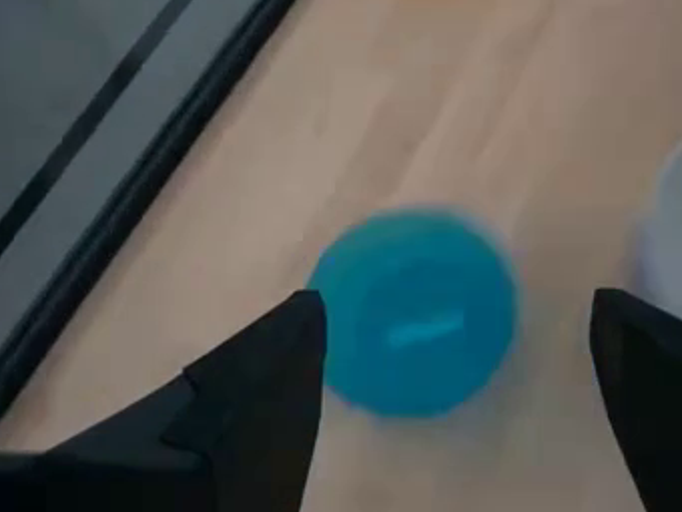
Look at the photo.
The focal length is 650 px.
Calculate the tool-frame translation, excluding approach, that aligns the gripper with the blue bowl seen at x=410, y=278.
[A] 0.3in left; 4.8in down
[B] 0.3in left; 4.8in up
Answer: A
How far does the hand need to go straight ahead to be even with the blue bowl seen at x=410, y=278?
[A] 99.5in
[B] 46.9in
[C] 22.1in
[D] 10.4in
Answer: D
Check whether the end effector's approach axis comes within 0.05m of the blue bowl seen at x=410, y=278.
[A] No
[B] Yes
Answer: A
